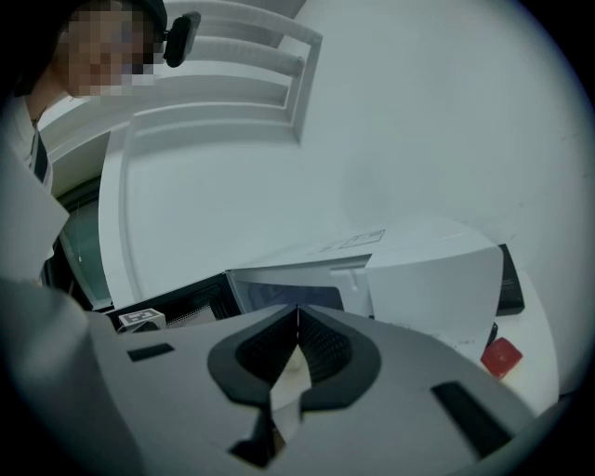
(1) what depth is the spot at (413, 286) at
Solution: About 6.2 centimetres.
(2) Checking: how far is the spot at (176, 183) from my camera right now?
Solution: About 45.4 centimetres.
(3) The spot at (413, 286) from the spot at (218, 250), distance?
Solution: About 58.6 centimetres.
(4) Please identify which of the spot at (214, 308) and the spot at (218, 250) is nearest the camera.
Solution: The spot at (214, 308).
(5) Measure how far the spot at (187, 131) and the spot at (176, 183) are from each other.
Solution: About 30.6 centimetres.
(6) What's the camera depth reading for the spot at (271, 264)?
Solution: About 19.6 centimetres.
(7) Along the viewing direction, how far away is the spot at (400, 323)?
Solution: About 6.9 centimetres.
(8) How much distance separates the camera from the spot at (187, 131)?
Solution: About 49.0 centimetres.
